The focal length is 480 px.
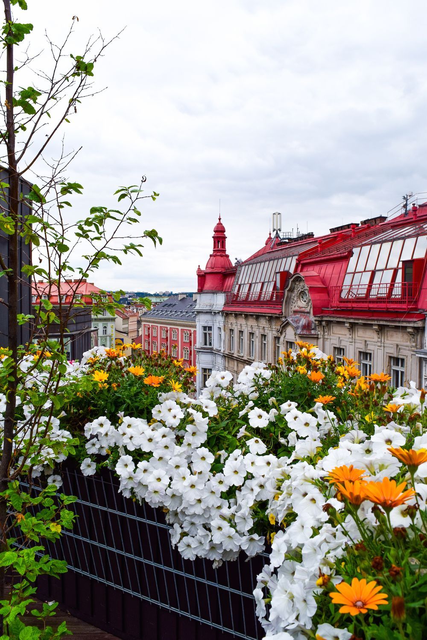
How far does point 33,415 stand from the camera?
3.06 metres

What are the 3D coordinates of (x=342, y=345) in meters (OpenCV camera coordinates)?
(4.88, 0.96, 18.05)

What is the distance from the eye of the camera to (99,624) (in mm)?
4004

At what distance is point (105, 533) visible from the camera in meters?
3.81

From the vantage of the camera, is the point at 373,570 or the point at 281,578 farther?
the point at 281,578

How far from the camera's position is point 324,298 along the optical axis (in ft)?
63.3

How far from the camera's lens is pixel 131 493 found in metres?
3.35

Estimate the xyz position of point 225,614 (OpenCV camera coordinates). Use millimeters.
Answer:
(80, 2002, 3236)

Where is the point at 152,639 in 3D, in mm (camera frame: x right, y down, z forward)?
(-475, 2493, 3717)

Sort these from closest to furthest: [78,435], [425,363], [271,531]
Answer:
1. [271,531]
2. [78,435]
3. [425,363]

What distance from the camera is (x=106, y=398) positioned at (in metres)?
4.01

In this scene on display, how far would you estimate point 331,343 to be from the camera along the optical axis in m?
18.7

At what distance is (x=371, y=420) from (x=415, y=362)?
12553 mm

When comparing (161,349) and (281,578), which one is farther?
(161,349)

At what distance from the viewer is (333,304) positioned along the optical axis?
18859 mm

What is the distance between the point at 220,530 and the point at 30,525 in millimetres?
1093

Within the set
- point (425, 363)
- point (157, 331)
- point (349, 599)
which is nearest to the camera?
point (349, 599)

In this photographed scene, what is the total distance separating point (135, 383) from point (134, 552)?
51.2 inches

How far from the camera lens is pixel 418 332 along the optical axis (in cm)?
1412

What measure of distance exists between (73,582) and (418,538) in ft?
11.7

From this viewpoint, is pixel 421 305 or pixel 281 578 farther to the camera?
pixel 421 305

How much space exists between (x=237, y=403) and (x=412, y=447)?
166cm

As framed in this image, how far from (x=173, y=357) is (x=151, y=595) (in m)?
2.30
